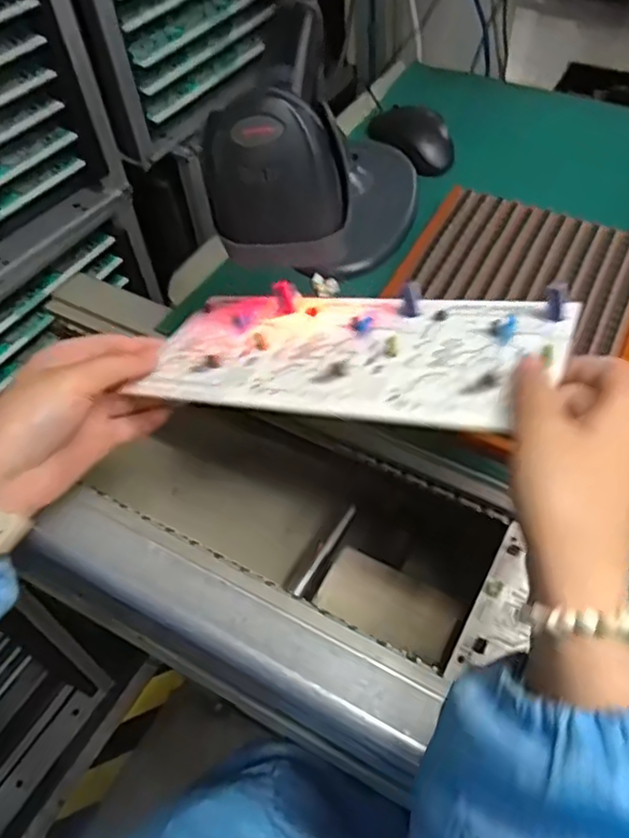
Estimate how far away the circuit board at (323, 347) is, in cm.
38.3
